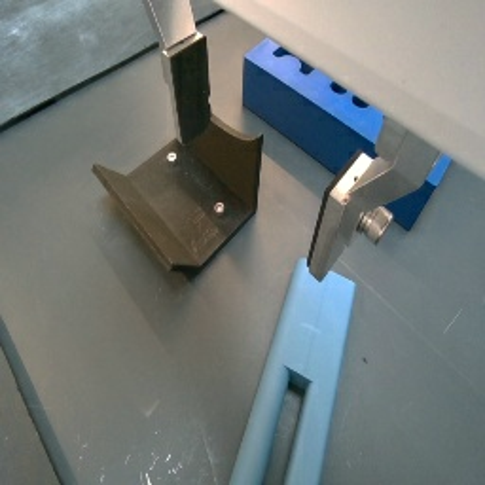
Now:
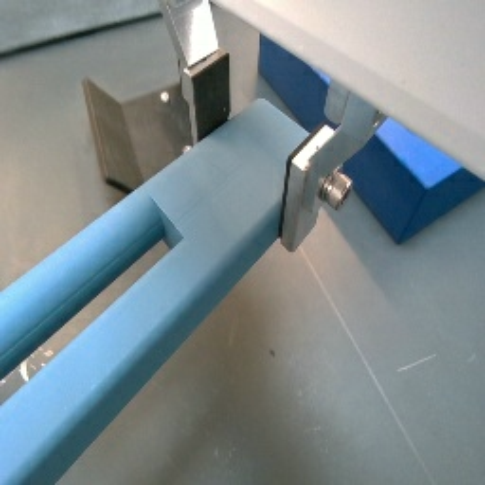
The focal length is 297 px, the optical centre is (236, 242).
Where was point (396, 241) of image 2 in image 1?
[407, 228]
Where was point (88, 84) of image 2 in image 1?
[100, 170]
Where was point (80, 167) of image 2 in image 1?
[110, 257]
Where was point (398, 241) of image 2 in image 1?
[408, 228]
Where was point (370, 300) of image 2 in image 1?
[406, 284]
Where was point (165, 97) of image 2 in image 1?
[172, 157]
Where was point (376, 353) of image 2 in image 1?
[425, 325]
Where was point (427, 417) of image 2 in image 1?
[474, 358]
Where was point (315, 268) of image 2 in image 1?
[359, 274]
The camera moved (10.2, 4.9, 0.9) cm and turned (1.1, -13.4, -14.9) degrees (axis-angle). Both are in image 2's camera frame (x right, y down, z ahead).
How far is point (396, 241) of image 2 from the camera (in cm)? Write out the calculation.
Match in image 1: (407, 228)
Lens distortion: small
With the camera's turn undone = (407, 228) rotated by (-1.1, 13.4, 14.9) degrees = (512, 295)
Disparity in x = 512 − 396 = 116 px
Pixels from centre = 512 − 236 = 276 px
Depth = (focal length × move right − pixels from centre × move ahead) ÷ disparity = (297 × 10.2 − 276 × 0.9) ÷ 116 = (3029.4 − 248.4) ÷ 116 = 2781 ÷ 116 = 24.0 cm
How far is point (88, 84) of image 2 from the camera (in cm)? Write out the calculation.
Match in image 1: (100, 170)
Lens distortion: small, but non-square pixels can throw off triangulation
Estimated depth ≈ 28.7 cm
